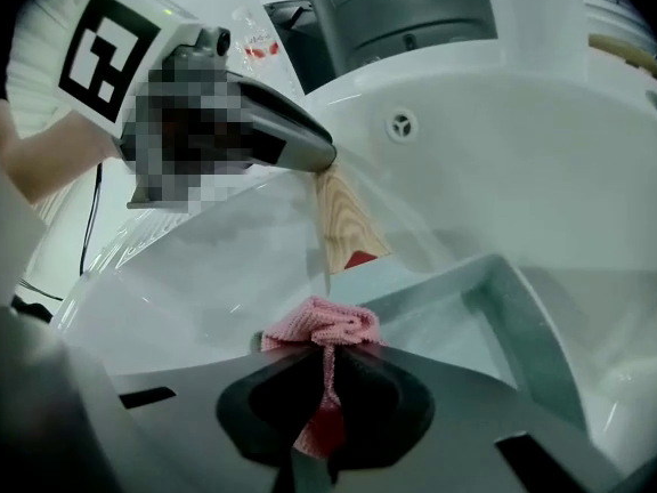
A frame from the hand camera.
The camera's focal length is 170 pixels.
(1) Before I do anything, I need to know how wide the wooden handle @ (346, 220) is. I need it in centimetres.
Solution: Approx. 3.5 centimetres.
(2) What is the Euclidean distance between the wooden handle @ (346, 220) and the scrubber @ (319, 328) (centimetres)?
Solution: Approx. 7.2 centimetres.
